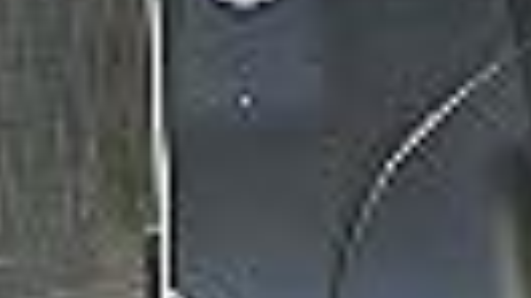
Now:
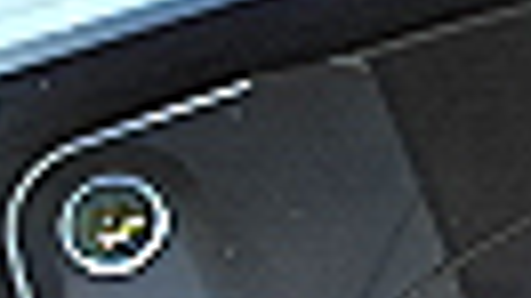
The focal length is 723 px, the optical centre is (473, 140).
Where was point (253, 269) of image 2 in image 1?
[352, 39]
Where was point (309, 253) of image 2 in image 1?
[403, 41]
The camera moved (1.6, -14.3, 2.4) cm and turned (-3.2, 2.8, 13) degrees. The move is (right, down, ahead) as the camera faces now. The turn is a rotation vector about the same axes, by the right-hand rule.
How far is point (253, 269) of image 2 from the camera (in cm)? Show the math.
Same point in image 1: (352, 39)
Lens distortion: small
Without the rotation = (352, 39) rotated by (3.2, -2.8, -13) degrees = (290, 31)
Parallax in y = 31 − 269 = -238 px
Pixels from centre = 31 − 140 = -109 px
Depth = (focal length × move down − pixels from centre × move ahead) ÷ parallax = (723 × (-14.3) − (-109) × 2.4) ÷ (-238) = (-10338.9 − (-261.6)) ÷ (-238) = -10077.3 ÷ (-238) = 42.3 cm
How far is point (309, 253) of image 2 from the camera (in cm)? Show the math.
Same point in image 1: (403, 41)
Lens distortion: small
Without the rotation = (403, 41) rotated by (3.2, -2.8, -13) degrees = (341, 22)
Parallax in y = 22 − 253 = -231 px
Pixels from centre = 22 − 140 = -118 px
Depth = (focal length × move down − pixels from centre × move ahead) ÷ parallax = (723 × (-14.3) − (-118) × 2.4) ÷ (-231) = (-10338.9 − (-283.2)) ÷ (-231) = -10055.7 ÷ (-231) = 43.5 cm
